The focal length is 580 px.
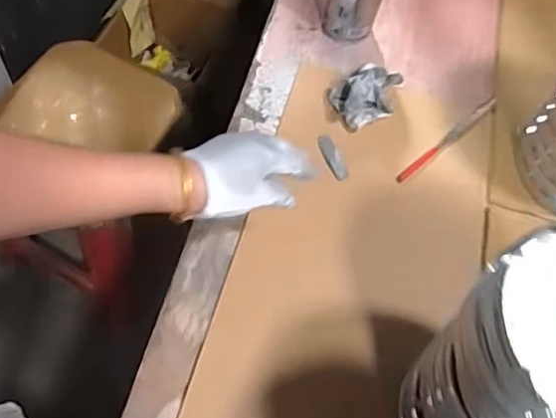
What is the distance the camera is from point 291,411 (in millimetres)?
527

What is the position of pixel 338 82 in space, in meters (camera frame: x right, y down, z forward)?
(0.068, -0.149, 0.682)

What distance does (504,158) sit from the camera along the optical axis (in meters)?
0.675

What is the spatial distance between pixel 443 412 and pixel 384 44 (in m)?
0.431

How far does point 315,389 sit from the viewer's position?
0.535m

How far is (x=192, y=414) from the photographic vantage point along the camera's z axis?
0.519 metres

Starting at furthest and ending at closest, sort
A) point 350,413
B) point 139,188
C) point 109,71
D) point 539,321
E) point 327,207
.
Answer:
point 109,71, point 327,207, point 350,413, point 139,188, point 539,321

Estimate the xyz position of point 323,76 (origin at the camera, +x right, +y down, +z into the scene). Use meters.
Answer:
(0.051, -0.158, 0.691)

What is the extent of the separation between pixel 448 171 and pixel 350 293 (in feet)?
0.603

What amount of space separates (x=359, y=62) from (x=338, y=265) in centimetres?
25.9

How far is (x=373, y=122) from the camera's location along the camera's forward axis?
0.669m

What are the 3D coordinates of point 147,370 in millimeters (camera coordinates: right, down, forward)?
(-122, 149, 532)

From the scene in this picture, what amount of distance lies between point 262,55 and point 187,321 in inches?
13.02

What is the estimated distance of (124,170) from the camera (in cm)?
41.9

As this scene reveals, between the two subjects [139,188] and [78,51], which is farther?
[78,51]

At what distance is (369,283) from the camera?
1.926 ft

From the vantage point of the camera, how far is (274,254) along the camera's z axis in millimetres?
583

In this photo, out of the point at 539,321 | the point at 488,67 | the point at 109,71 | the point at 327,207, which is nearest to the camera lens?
the point at 539,321

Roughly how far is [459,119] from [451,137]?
27mm

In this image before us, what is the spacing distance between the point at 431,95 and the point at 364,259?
0.231 m

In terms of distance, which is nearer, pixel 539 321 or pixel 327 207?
pixel 539 321

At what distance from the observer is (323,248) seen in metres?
0.597

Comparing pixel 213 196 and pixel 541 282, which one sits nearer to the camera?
pixel 541 282
